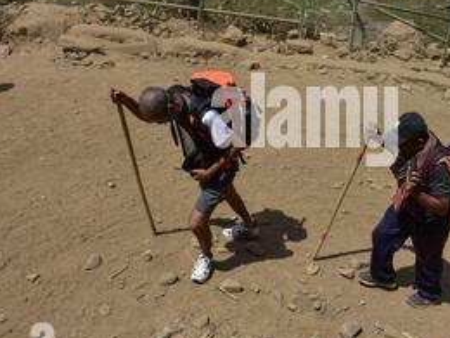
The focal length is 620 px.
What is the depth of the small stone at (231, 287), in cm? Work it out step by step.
Endpoints: (219, 286), (244, 288)
Real size ≈ 20.4 cm
Size in pixels = √((244 - 219)² + (288 - 286)²) = 25 px
Depth = focal length · real size / size in pixels = 620 · 20.4 / 25 = 505.9 cm
